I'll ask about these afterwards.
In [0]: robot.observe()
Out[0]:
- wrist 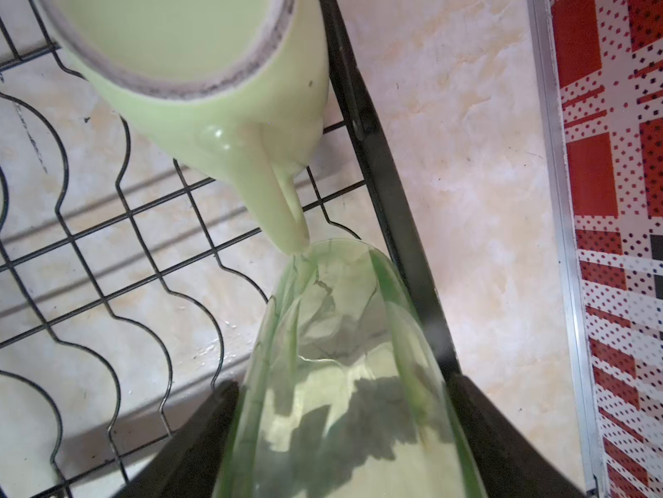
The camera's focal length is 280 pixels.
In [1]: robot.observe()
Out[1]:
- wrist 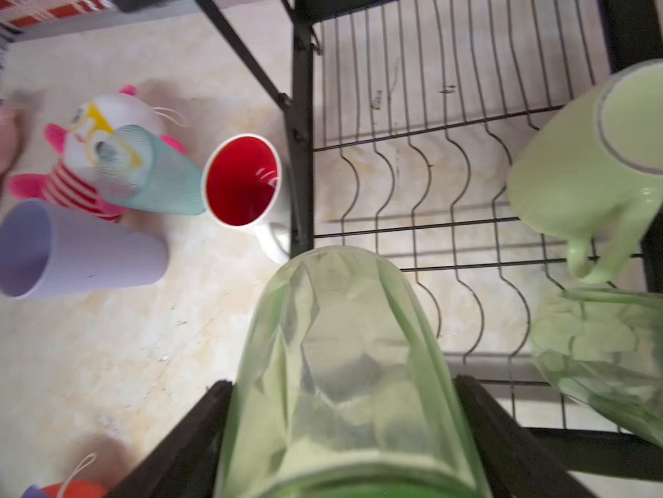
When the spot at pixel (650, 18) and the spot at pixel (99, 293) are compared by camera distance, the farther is the spot at pixel (99, 293).
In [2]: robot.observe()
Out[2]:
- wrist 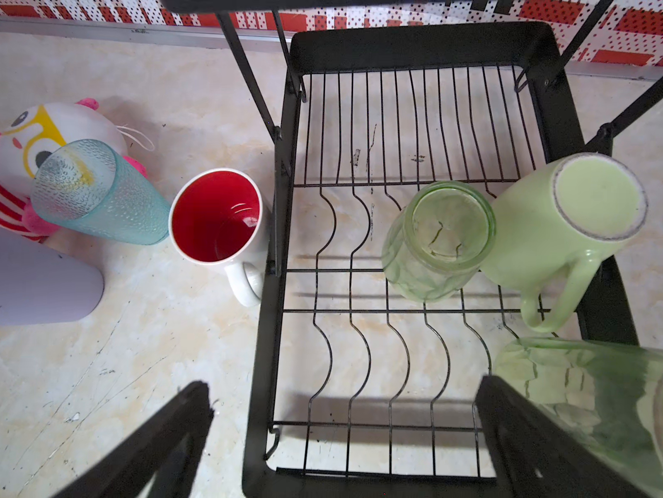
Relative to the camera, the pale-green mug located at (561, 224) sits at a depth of 0.17 m.
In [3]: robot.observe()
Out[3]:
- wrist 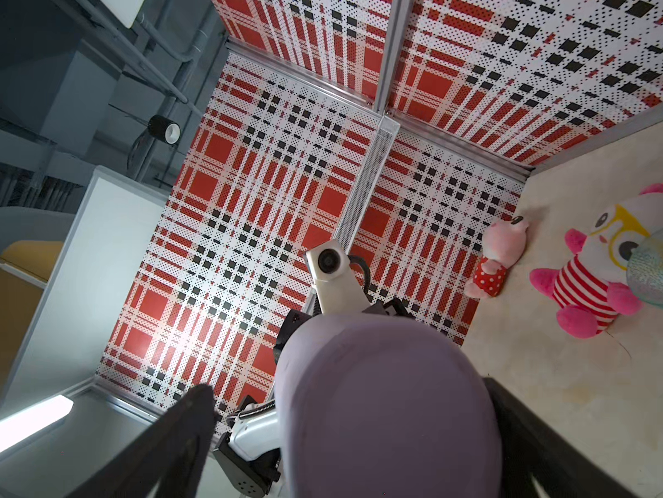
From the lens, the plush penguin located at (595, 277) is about 0.35 m away.
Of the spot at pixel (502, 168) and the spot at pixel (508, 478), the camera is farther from the spot at pixel (502, 168).
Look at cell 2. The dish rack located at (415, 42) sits 0.31 m from the camera.
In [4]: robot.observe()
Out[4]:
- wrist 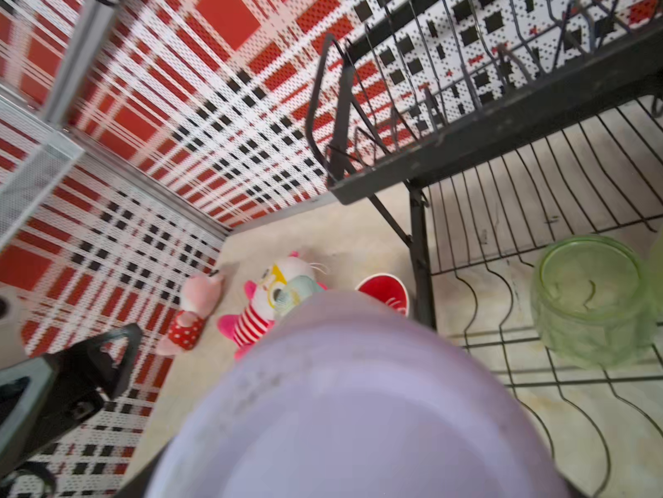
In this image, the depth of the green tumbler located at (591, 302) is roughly 0.19 m.
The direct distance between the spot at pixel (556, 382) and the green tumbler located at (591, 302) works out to 0.11 m.
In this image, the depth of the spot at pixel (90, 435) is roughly 0.61 m.
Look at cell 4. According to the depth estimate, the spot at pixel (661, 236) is 0.19 m from the camera.
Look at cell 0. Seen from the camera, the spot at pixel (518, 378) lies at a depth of 0.23 m.
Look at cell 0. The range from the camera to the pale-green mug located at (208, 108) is 0.07 m.
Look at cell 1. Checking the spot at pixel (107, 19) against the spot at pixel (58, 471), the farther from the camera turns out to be the spot at pixel (107, 19).
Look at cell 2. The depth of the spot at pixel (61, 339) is 0.32 m.
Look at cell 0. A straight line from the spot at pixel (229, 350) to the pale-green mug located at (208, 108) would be 0.17 m long.
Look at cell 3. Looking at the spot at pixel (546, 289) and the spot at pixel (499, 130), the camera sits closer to the spot at pixel (546, 289).
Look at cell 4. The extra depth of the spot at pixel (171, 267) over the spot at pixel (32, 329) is 0.23 m.
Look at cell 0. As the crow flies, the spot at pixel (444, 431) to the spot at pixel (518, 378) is 0.21 m.
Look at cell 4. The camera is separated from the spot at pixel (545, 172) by 0.35 m.
